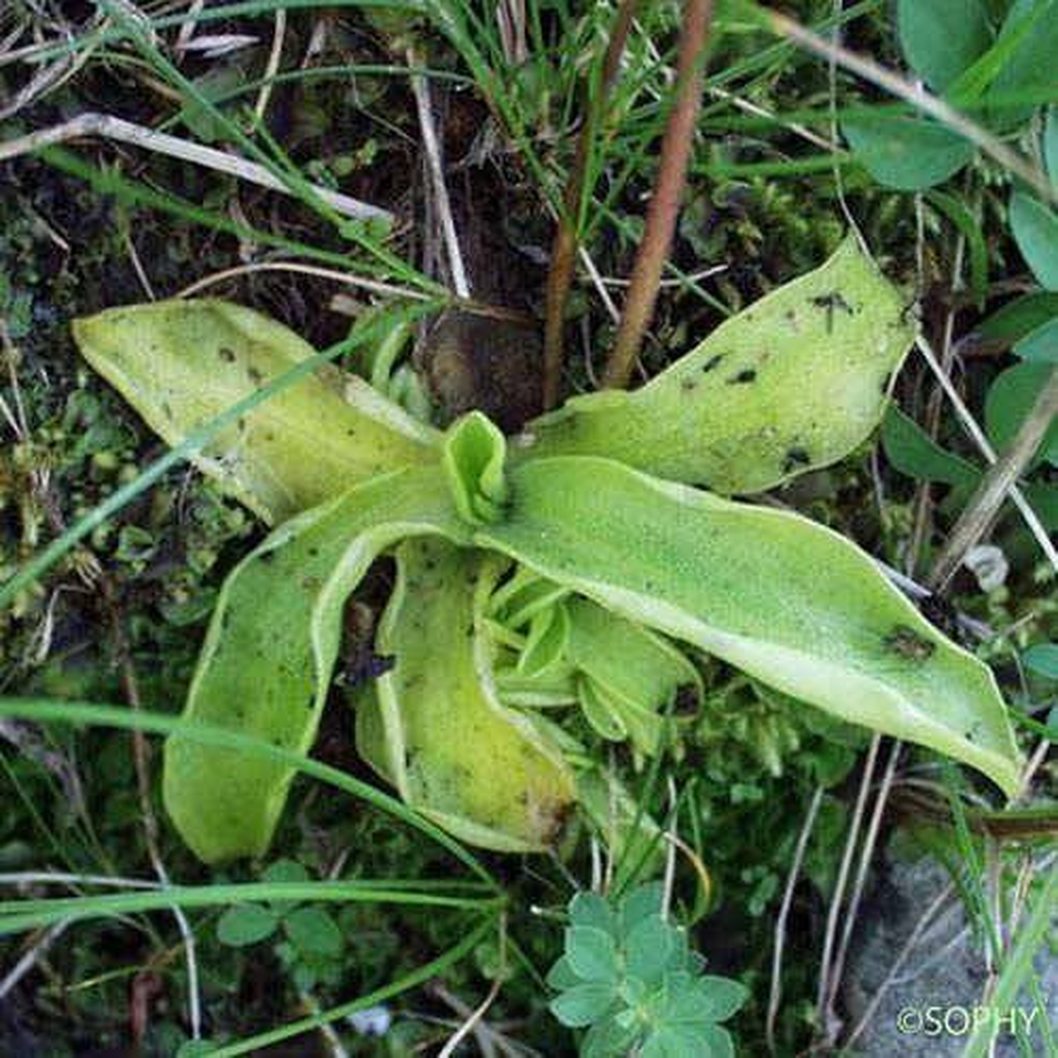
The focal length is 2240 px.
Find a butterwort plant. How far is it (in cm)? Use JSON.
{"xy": [538, 563], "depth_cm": 20.9}
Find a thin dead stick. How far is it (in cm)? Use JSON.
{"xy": [841, 891], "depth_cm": 23.5}
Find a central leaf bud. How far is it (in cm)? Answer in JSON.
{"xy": [477, 468], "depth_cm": 21.5}
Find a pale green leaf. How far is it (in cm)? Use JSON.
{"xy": [760, 602], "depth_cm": 20.7}
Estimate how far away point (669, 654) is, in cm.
22.2
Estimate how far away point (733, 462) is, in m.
0.22
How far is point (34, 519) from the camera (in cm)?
22.0
